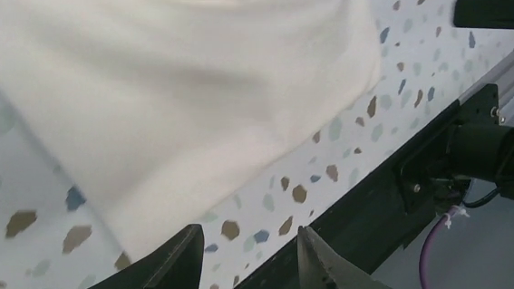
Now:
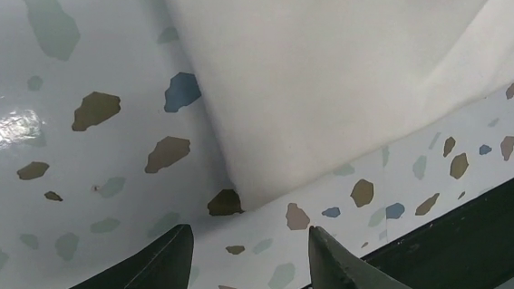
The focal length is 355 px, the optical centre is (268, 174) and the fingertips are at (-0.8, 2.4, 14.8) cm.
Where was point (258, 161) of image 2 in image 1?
[139, 228]
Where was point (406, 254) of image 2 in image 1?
[282, 266]
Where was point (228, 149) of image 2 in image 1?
[112, 225]
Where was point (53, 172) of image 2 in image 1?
out of view
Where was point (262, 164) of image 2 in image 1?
[142, 229]
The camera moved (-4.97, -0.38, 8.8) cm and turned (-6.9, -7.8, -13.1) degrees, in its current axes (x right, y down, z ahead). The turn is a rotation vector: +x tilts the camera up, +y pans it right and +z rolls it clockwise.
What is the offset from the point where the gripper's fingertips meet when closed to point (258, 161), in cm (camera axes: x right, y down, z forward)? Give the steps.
Same point in image 1: (139, 228)
Lens distortion: small
Without the rotation = (139, 228) rotated by (6.9, 7.8, 13.1) degrees = (188, 160)
Disparity in x = 188 - 258 = -70 px
Pixels from centre = 188 - 268 = -80 px
Depth = (focal length * move right - pixels from centre * move ahead) / disparity = (355 * (-4.97) - (-80) * 8.8) / (-70) = (-1764.35 - (-704)) / (-70) = -1060.35 / (-70) = 15.1 cm
Right of the camera = (x - centre x) * depth / focal length = (258 - 268) * 15.1 / 355 = -0.4 cm
Down from the camera = (y - centre y) * depth / focal length = (161 - 174) * 15.1 / 355 = -0.6 cm
Offset = (right, down, depth) - fingertips = (-0.4, -0.6, 15.1) - (-0.8, 2.4, 14.8) = (0.4, -3.0, 0.3) cm
Between the fingers? no
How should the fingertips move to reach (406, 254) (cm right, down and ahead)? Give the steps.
Same point in image 1: (282, 266)
Lens distortion: small
Without the rotation = (282, 266) rotated by (6.9, 7.8, 13.1) degrees = (313, 229)
Disparity in x = 313 - 406 = -93 px
Pixels from centre = 313 - 268 = 45 px
Depth = (focal length * move right - pixels from centre * move ahead) / disparity = (355 * (-4.97) - 45 * 8.8) / (-93) = (-1764.35 - 396) / (-93) = -2160.35 / (-93) = 23.2 cm
Right of the camera = (x - centre x) * depth / focal length = (406 - 268) * 23.2 / 355 = 9.0 cm
Down from the camera = (y - centre y) * depth / focal length = (254 - 174) * 23.2 / 355 = 5.2 cm
Offset = (right, down, depth) - fingertips = (9.0, 5.2, 23.2) - (-0.8, 2.4, 14.8) = (9.8, 2.8, 8.4) cm
Between the fingers? no
